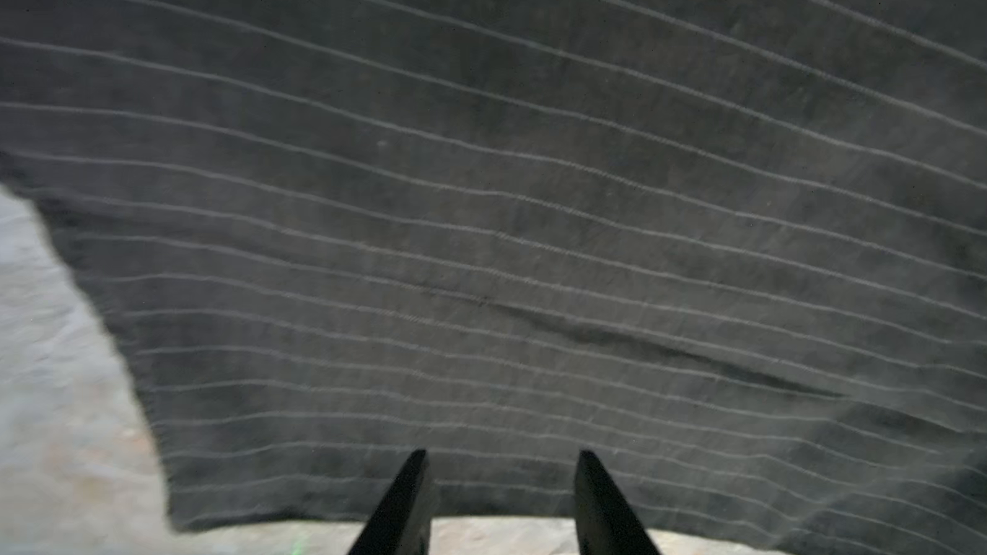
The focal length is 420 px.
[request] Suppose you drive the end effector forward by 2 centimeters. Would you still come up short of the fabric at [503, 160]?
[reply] yes
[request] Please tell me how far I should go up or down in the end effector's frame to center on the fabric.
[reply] up by 5.5 centimeters
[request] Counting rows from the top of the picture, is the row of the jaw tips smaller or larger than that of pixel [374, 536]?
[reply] smaller
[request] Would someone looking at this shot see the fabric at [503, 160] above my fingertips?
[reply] yes
